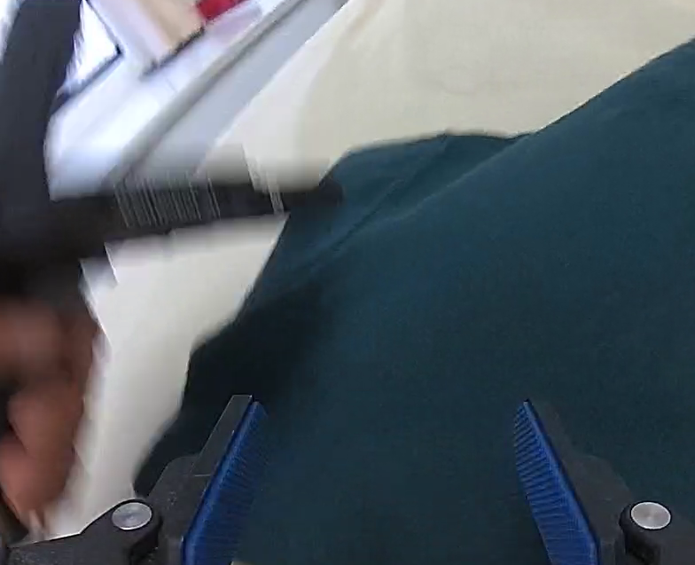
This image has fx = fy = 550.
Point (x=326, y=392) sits 21 centimeters from the camera.
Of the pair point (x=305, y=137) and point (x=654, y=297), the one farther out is point (x=305, y=137).
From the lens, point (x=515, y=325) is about 18 centimeters away.
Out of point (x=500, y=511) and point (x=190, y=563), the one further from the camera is point (x=500, y=511).
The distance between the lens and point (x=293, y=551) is 18 centimeters.
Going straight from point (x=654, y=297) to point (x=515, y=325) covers 5 centimeters.
